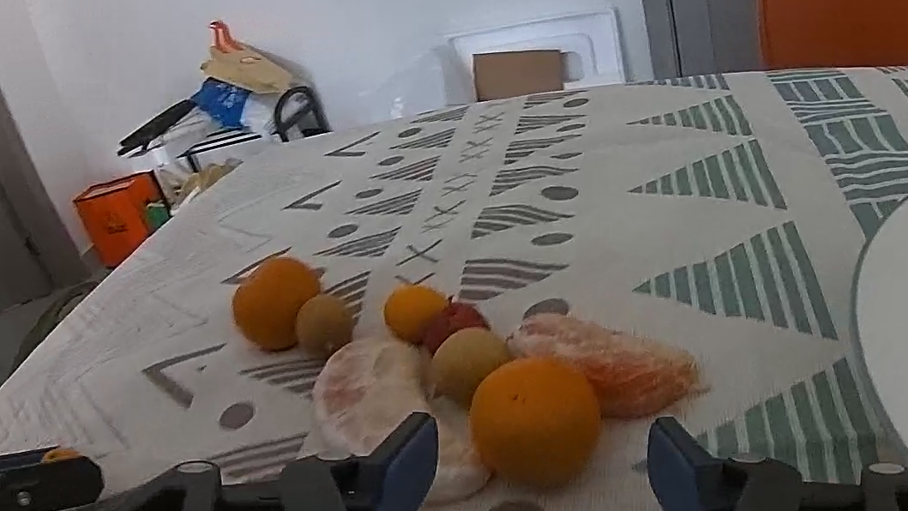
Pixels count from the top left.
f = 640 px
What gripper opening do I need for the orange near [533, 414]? approximately 3.8 centimetres
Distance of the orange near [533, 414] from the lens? approximately 17.5 centimetres
